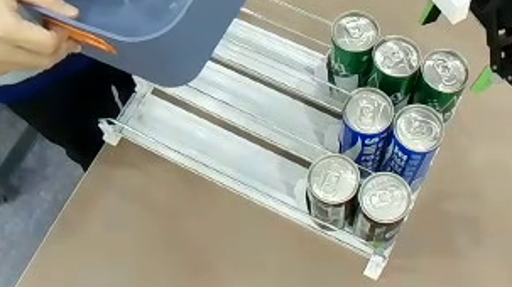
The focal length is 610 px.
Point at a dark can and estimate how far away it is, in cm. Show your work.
Pixel: (332, 176)
Edges: (308, 192), (357, 192)
Apparent span = 357 - 308 = 49 px
Actual span ≈ 4.7 cm
Depth = focal length * actual span / apparent span = 610 * 4.7 / 49 = 58.5 cm
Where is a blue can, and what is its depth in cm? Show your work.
Pixel: (370, 110)
Edges: (341, 125), (389, 132)
Apparent span = sqrt((389 - 341)^2 + (132 - 125)^2) = 49 px
Actual span ≈ 4.9 cm
Depth = focal length * actual span / apparent span = 610 * 4.9 / 49 = 61.0 cm
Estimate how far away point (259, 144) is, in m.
0.742
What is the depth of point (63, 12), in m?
0.490
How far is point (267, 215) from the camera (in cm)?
70.7
